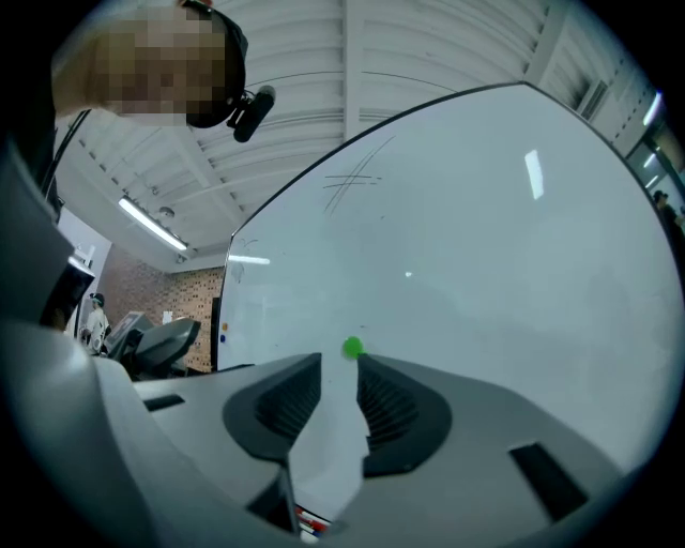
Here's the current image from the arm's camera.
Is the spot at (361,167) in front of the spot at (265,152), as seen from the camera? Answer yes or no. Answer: yes
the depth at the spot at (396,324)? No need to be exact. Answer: approximately 19 centimetres
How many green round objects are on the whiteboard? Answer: Just one
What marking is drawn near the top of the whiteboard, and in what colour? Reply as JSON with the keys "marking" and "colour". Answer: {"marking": "crossing lines like a hash sign", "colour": "black"}
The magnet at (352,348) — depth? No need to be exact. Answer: approximately 22 centimetres
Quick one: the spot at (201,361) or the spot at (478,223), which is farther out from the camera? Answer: the spot at (201,361)
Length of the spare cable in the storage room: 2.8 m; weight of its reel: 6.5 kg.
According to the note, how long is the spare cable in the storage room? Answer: The spare cable is 2.8 m long.
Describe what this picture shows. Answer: A gripper with two dark, ridged fingers points at a large whiteboard with a green round object on it, while a person in a dark cap with a blurred face leans in at the upper left of an indoor space.
